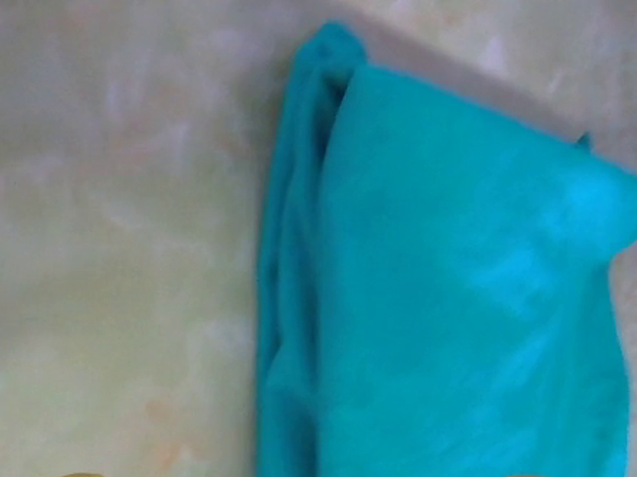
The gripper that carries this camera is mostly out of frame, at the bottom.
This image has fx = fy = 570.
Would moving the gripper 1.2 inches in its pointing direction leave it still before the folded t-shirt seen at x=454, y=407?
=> yep
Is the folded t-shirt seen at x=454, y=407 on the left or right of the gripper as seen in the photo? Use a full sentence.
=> In this image, the folded t-shirt seen at x=454, y=407 sits on the gripper's right.
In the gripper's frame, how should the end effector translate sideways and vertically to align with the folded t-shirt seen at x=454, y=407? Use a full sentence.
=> The sideways and vertical offset from the gripper's axis to the folded t-shirt seen at x=454, y=407 is 1.7 inches to the right and 1.4 inches down.
